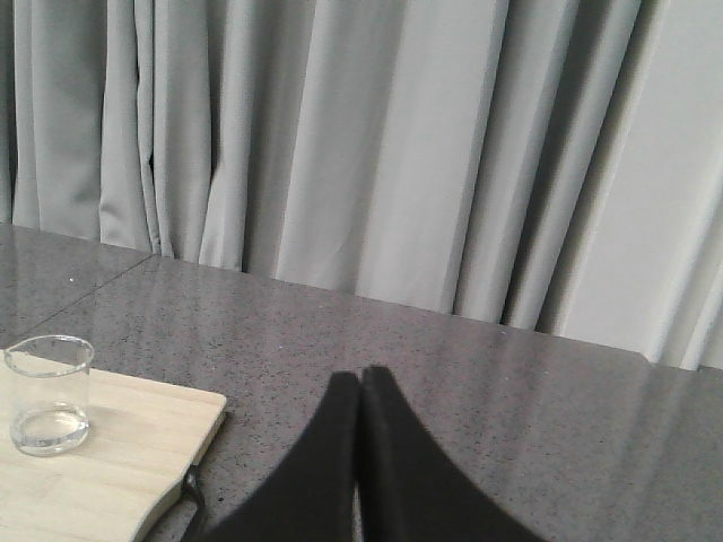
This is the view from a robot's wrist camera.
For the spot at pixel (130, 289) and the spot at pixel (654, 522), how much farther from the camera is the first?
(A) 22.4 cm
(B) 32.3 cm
A
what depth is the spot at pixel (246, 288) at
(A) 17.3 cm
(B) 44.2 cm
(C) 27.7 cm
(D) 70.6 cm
D
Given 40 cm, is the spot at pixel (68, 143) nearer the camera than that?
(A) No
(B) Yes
A
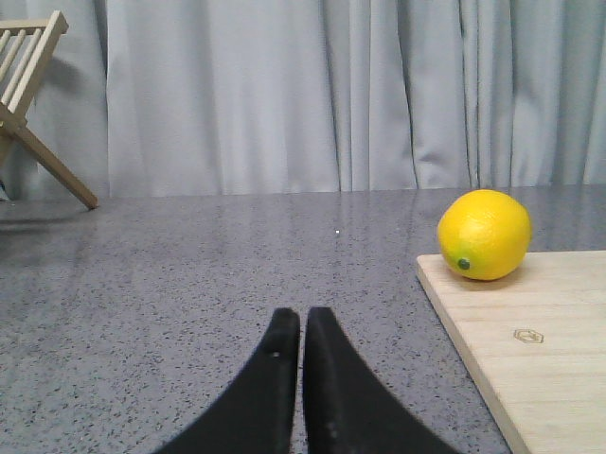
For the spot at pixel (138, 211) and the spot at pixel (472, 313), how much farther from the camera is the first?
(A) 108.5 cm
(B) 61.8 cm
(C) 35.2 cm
C
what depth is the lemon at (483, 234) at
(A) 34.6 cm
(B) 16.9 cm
A
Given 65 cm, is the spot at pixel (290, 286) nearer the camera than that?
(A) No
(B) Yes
B
